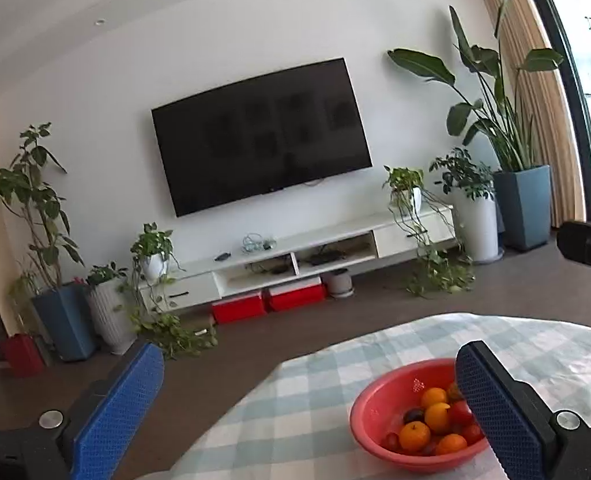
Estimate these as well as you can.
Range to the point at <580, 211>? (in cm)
Approx. 214.0 cm.
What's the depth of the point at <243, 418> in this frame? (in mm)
Approx. 532 mm.
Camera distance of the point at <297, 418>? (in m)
Approx. 0.506 m.
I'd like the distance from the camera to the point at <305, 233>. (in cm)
Approx. 241.3 cm.
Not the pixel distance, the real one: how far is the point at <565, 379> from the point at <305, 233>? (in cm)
Approx. 208.0 cm.
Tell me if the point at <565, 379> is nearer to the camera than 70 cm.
Yes.
